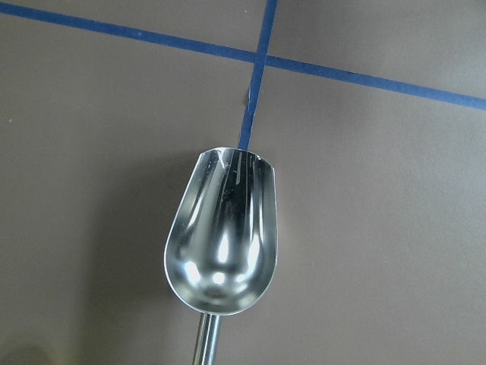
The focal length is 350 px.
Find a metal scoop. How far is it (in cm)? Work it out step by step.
Location: (220, 256)
Edges: (168, 240), (272, 275)
Size in pixels = sqrt((272 - 168)^2 + (275 - 240)^2) = 110 px
Physical size ≈ 9.8 cm
Distance = focal length * physical size / size in pixels = 350 * 9.8 / 110 = 31.2 cm
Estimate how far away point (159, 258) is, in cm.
34.6
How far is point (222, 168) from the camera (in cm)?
33.0
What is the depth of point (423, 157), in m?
0.350
